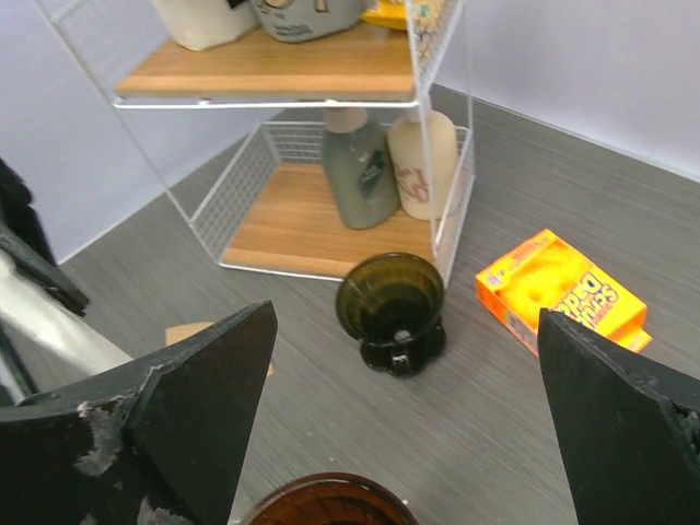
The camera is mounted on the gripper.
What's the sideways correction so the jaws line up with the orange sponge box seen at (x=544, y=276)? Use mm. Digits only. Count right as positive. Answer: 138
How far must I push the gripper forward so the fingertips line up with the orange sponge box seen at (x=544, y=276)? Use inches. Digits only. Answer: 8.6
